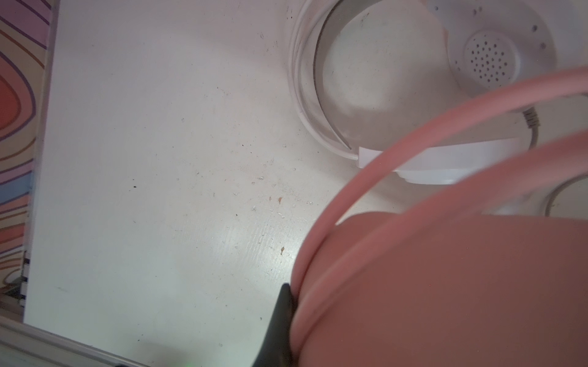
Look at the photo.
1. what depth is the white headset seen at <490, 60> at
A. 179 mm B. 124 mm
A. 179 mm
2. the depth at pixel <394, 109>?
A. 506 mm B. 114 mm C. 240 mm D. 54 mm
C. 240 mm
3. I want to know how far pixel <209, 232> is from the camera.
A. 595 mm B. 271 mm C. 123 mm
B. 271 mm
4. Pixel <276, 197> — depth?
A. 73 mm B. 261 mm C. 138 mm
B. 261 mm
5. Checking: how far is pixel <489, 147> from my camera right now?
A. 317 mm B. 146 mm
B. 146 mm
